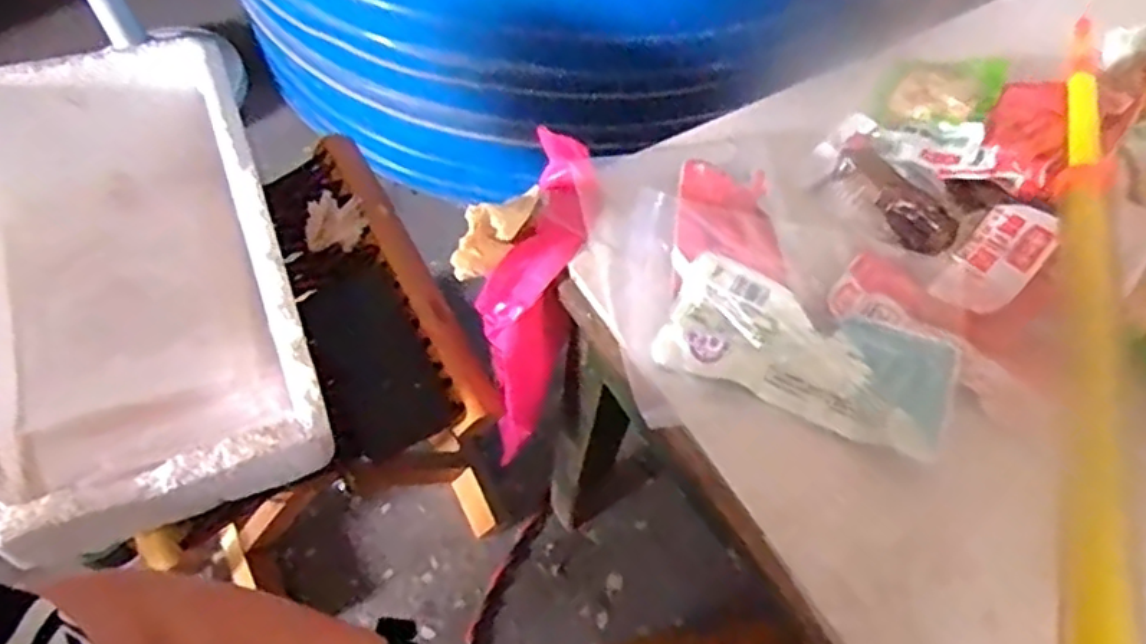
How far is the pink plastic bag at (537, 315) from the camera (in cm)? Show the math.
Edge pixels: (591, 161), (499, 433)
Real span ≈ 21.9 cm
Span in the image = √((591 - 499)² + (433 - 161)²) = 287 px
Focal length ≈ 800 px
Distance = focal length × real span / span in the image = 800 × 21.9 / 287 = 61.0 cm
